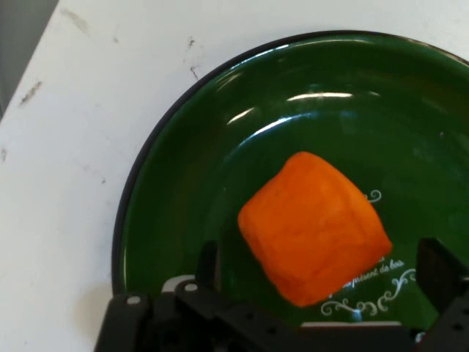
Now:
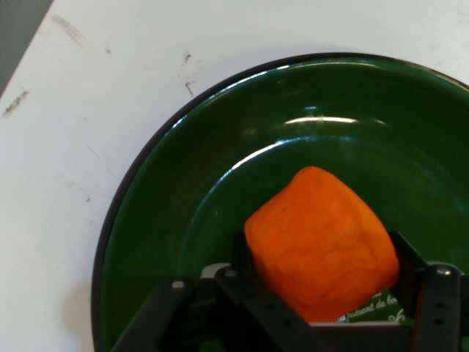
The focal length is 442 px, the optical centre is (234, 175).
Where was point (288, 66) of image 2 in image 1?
[287, 45]
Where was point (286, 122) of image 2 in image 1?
[287, 100]
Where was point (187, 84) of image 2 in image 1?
[192, 69]
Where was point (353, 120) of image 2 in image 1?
[352, 95]
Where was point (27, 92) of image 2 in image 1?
[41, 82]
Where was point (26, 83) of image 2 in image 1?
[39, 74]
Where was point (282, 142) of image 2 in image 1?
[284, 119]
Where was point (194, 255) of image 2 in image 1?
[205, 229]
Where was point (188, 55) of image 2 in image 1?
[192, 41]
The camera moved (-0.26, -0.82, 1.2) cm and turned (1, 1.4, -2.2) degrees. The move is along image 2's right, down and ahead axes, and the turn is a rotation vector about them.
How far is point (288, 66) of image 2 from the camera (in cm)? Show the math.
Match in image 1: (287, 45)
Lens distortion: small
Without the rotation = (287, 45) rotated by (-1, -1.4, 2.2) degrees = (281, 56)
Parallax in y = 56 - 66 = -10 px
Pixels from centre = 56 - 175 = -119 px
Depth = (focal length × move down - pixels from centre × move ahead) / parallax = (442 × (-0.82) - (-119) × 1.2) / (-10) = (-362.44 - (-142.8)) / (-10) = -219.64 / (-10) = 22.0 cm
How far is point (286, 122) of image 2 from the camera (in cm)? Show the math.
Match in image 1: (287, 100)
Lens distortion: small
Without the rotation = (287, 100) rotated by (-1, -1.4, 2.2) degrees = (279, 110)
Parallax in y = 110 - 122 = -12 px
Pixels from centre = 110 - 175 = -65 px
Depth = (focal length × move down - pixels from centre × move ahead) / parallax = (442 × (-0.82) - (-65) × 1.2) / (-12) = (-362.44 - (-78)) / (-12) = -284.44 / (-12) = 23.7 cm
